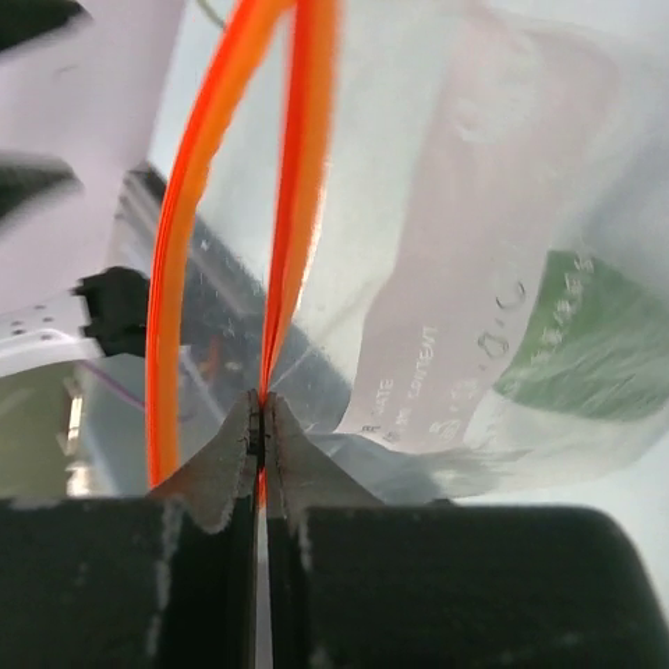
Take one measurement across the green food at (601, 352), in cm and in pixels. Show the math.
Physical span ≈ 8.4 cm
Edge pixels: (575, 416), (631, 279)
Span in pixels = √((631 − 575)² + (416 − 279)²) = 148 px
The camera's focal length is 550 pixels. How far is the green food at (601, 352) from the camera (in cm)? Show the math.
Distance = focal length × physical span / span in pixels = 550 × 8.4 / 148 = 31.2 cm
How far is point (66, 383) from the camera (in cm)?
114.0
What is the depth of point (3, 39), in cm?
28.1
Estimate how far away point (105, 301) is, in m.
0.563
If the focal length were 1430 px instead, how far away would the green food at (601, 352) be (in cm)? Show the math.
Distance = focal length × physical span / span in pixels = 1430 × 8.4 / 148 = 81.2 cm
